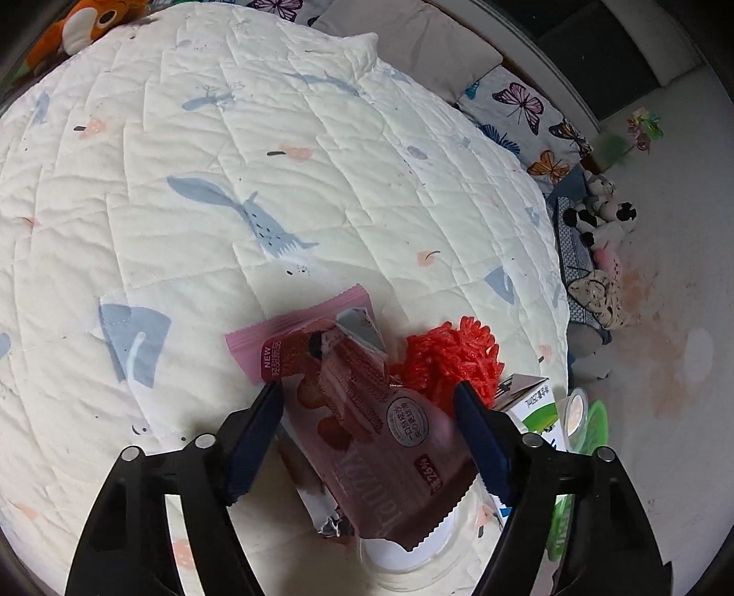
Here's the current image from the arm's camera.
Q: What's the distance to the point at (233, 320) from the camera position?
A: 129 mm
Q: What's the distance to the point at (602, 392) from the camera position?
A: 559 mm
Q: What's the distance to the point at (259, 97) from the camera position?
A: 176 mm
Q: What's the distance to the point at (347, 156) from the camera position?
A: 197 mm
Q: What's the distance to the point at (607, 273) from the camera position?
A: 814 mm
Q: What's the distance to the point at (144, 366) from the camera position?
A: 101 mm
